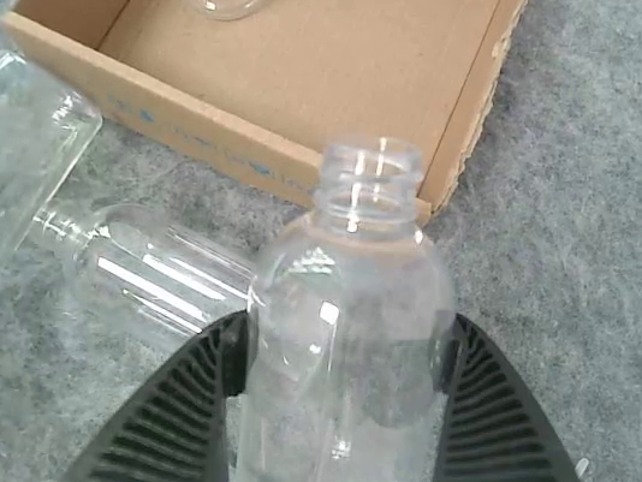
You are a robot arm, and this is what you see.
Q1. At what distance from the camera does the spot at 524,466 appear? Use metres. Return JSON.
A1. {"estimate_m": 0.085}

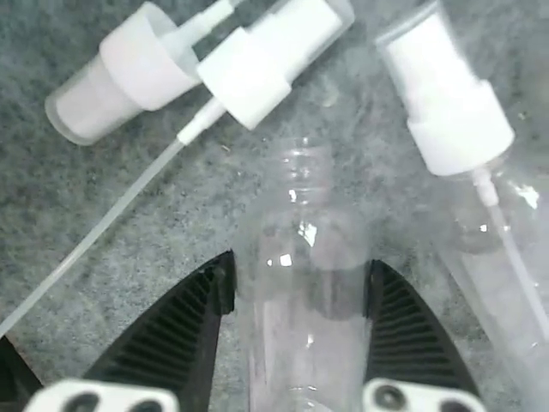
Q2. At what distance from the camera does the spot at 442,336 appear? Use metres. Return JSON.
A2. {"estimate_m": 0.096}

